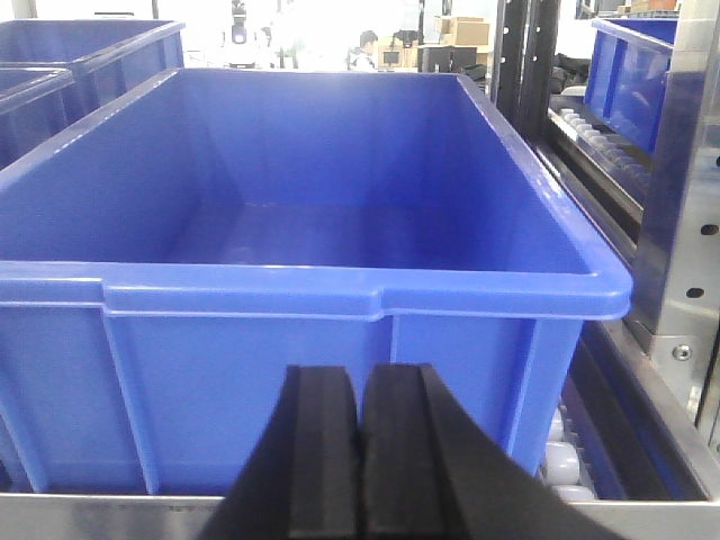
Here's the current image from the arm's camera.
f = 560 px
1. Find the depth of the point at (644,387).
409 mm
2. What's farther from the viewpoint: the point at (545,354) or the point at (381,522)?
the point at (545,354)
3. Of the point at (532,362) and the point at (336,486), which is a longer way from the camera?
the point at (532,362)
